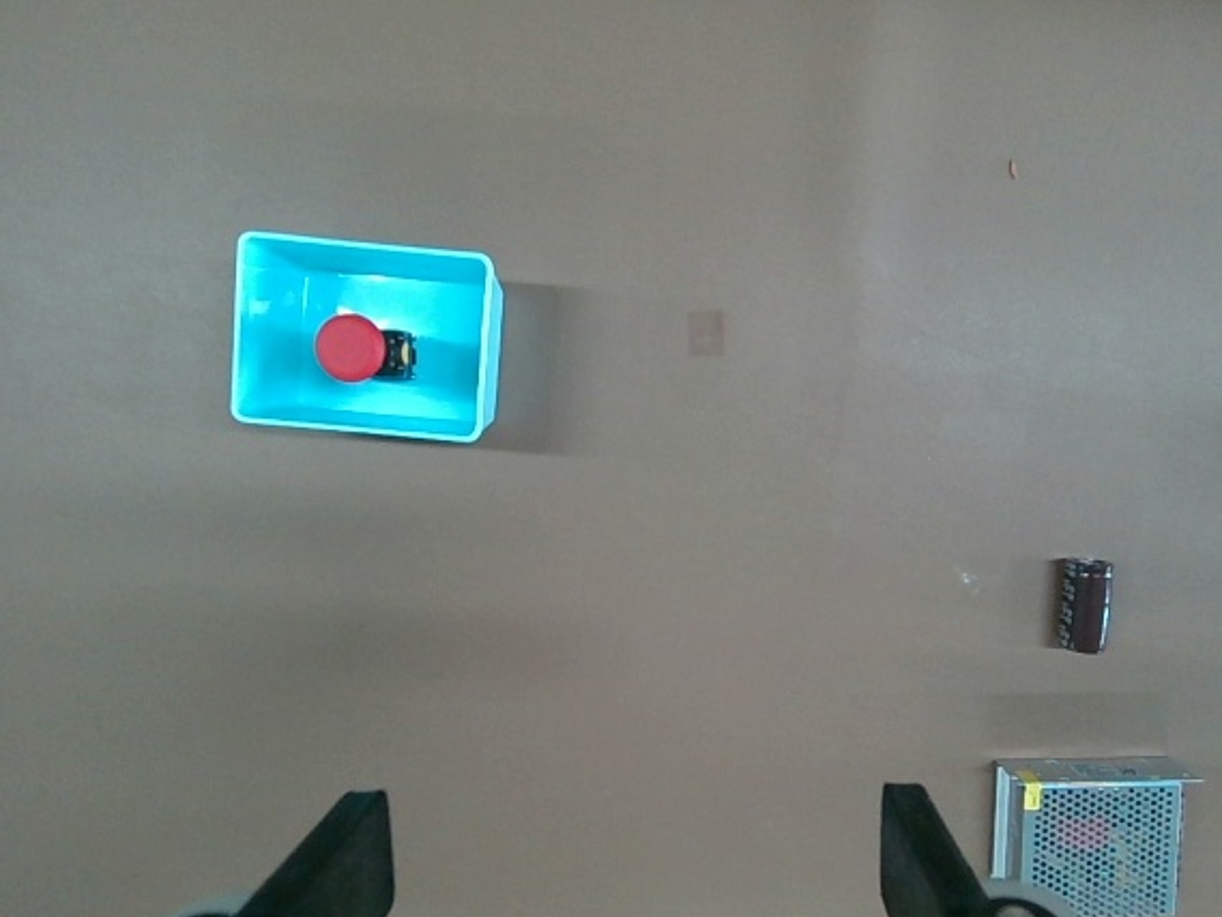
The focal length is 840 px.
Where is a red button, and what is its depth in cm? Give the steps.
Location: (351, 344)
Opposite edges: (316, 347), (385, 347)
Size in the image = 385 - 316 = 69 px
True size ≈ 3.8 cm
Depth = focal length × true size / size in the image = 840 × 3.8 / 69 = 46.3 cm
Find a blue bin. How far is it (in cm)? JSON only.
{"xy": [297, 280], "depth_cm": 52.1}
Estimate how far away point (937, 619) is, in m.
0.58
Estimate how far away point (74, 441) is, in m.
0.54
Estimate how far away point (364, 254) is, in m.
0.49
